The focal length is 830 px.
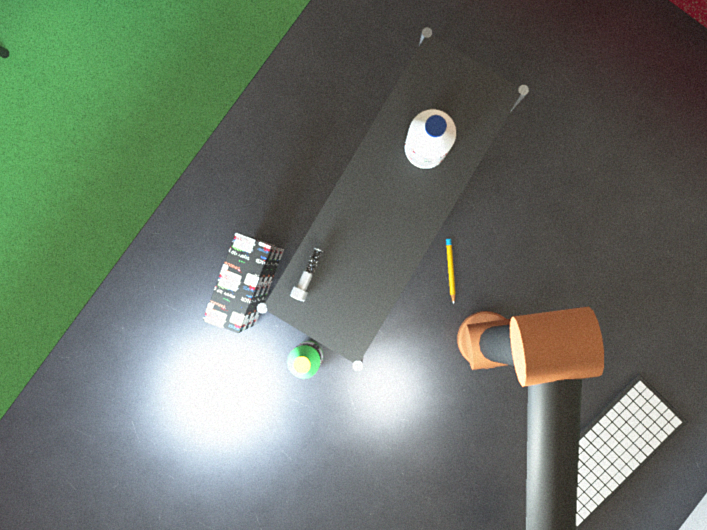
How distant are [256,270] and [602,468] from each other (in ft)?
2.52

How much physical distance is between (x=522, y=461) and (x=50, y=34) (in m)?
1.76

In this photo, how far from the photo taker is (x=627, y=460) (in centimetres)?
157.6

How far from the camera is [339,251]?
133.4 centimetres

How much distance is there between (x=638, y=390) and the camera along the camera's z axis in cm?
157.6

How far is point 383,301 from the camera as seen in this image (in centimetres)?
133.2

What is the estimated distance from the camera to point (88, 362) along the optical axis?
1.61m

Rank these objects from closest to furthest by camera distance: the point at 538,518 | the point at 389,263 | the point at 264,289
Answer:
1. the point at 538,518
2. the point at 389,263
3. the point at 264,289

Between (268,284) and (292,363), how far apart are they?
6.92 inches

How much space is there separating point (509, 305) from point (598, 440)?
308mm

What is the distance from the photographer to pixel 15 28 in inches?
93.07

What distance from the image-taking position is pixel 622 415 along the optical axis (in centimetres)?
157.6

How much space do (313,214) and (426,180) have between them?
340mm

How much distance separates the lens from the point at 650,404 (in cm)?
157.9

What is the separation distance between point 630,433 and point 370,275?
0.64 metres

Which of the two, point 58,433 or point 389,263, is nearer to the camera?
point 389,263

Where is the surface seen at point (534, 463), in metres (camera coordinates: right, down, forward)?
(0.220, 0.241, 1.001)

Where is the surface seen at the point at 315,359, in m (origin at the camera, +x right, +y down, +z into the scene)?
(-0.069, 0.170, 1.485)

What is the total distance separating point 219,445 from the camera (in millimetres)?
1609

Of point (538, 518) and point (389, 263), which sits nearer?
point (538, 518)

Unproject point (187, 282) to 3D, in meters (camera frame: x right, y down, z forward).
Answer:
(-0.324, 0.034, 1.612)

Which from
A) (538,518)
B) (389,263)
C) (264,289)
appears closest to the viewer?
(538,518)
